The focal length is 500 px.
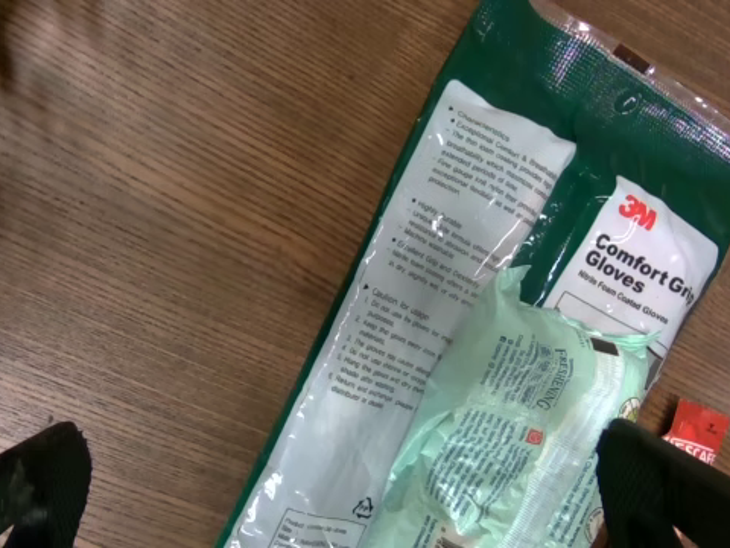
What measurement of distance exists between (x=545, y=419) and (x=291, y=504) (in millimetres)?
89

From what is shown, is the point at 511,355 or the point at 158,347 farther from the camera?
the point at 158,347

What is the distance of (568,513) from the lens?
0.16 meters

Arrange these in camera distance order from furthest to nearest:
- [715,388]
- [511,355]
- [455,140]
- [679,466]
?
[715,388] > [455,140] > [511,355] > [679,466]

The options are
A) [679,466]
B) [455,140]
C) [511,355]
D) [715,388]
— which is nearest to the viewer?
[679,466]

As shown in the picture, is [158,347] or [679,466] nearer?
[679,466]

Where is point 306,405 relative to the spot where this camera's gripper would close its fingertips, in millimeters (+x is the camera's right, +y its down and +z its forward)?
(-15, 10, 69)

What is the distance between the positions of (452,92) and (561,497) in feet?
0.46

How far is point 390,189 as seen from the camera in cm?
16.8

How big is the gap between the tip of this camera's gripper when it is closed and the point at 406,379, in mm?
76

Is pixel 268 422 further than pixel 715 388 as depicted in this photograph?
No

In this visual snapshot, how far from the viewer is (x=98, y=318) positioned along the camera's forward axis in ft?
0.55

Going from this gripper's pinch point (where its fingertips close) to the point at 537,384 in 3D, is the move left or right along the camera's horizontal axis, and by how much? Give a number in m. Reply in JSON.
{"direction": "right", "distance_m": 0.056}

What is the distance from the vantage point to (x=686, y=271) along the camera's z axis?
191mm

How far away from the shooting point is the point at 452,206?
17.1 centimetres

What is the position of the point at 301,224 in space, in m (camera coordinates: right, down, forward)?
(-0.023, -0.018, 0.177)

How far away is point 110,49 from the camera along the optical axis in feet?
0.53

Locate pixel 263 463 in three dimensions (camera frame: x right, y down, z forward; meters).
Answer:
(-0.037, 0.070, 0.181)

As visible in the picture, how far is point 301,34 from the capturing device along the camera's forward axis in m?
0.17

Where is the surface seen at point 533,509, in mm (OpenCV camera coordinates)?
(54, 75, 159)

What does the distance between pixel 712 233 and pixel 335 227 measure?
0.15 m

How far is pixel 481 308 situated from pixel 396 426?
5.1 cm

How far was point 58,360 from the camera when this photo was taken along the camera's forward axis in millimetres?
168

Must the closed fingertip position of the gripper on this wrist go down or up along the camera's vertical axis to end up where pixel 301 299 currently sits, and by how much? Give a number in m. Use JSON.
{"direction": "up", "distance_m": 0.025}

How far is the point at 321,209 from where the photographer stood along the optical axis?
0.18 m

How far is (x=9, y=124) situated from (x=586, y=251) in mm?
204
